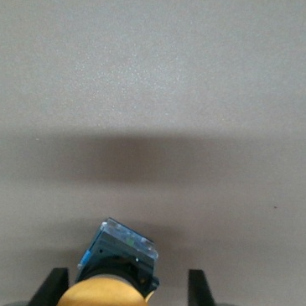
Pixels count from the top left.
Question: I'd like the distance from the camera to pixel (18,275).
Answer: 19.8 centimetres

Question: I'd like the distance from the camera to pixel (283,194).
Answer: 19.6 centimetres

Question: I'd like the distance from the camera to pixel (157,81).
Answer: 18.7 centimetres

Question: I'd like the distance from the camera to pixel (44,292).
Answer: 12.8 centimetres

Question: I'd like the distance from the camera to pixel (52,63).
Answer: 18.5 centimetres

